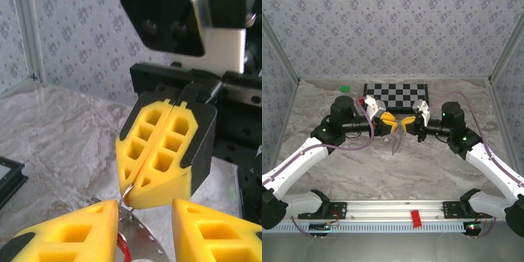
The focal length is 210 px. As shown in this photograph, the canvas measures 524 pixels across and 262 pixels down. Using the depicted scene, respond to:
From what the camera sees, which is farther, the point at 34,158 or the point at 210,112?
the point at 34,158

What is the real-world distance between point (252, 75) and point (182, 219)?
4.16 inches

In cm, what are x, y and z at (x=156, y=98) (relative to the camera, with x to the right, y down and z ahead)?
(1.7, -2.1, 13.9)

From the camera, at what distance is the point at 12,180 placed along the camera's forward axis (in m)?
0.418

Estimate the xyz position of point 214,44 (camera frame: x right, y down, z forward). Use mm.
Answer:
(48, -50, 120)

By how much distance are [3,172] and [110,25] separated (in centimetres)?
50.7

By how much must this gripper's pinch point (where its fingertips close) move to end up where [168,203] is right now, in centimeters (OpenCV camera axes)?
(1.7, 0.8, 3.4)

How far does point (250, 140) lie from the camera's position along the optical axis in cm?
14.3

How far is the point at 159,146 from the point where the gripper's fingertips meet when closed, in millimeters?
41

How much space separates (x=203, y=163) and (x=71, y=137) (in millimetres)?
484

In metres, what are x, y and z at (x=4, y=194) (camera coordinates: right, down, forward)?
(-0.235, 0.119, 0.405)

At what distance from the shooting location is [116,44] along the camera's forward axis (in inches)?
27.23

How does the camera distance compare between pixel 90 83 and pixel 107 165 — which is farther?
pixel 90 83

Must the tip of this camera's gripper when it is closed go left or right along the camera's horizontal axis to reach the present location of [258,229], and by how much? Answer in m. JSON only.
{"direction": "right", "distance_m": 0.033}

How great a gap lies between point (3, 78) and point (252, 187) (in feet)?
2.558

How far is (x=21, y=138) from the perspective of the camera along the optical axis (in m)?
0.546

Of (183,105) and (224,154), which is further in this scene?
(224,154)

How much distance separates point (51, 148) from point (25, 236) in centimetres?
49.6

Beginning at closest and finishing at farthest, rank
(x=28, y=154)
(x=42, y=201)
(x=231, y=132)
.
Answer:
(x=231, y=132) → (x=42, y=201) → (x=28, y=154)

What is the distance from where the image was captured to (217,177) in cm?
52.1

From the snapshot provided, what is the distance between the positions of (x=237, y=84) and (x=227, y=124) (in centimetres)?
2.8

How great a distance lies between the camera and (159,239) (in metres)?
0.388

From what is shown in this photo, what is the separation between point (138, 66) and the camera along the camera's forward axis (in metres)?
0.161

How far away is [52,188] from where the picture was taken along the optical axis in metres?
0.447

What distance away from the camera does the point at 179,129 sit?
0.423ft

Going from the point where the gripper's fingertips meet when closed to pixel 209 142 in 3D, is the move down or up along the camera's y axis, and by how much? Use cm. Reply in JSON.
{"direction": "up", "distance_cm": 2.9}

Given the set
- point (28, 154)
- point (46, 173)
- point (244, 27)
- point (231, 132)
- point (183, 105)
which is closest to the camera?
point (244, 27)
